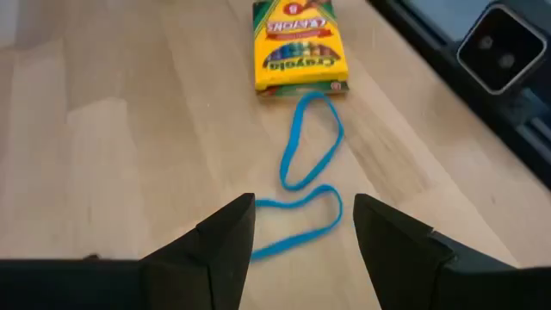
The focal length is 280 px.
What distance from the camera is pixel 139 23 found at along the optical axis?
0.892 ft

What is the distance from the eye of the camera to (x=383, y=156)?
18.6 centimetres

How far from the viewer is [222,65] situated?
0.236 metres

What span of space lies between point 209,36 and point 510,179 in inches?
10.06

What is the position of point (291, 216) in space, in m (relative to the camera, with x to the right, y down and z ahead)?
(0.008, 0.036, 0.172)

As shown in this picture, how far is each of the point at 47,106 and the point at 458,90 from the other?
0.328 metres

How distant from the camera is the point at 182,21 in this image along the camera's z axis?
26.8cm

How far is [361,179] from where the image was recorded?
0.179m

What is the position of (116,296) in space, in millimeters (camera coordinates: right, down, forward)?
(-21, 18, 37)

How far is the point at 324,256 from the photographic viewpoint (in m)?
0.160

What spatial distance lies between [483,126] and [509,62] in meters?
0.043

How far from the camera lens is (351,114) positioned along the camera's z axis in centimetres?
20.2

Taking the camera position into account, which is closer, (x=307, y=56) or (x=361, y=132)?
(x=361, y=132)

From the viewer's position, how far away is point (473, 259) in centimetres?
5.9

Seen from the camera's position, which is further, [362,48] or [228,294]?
[362,48]

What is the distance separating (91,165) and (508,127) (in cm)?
29.2

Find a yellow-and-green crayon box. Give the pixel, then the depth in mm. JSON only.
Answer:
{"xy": [300, 47], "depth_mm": 224}

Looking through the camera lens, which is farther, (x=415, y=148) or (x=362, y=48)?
(x=362, y=48)
